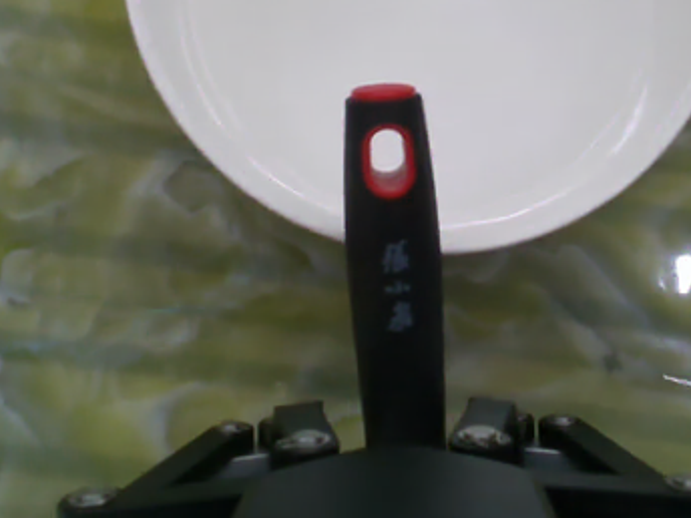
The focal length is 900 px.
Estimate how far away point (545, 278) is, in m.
0.350
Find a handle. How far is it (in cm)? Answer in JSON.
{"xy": [390, 199], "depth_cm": 23.4}
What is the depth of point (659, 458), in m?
0.348
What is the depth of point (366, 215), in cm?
23.5
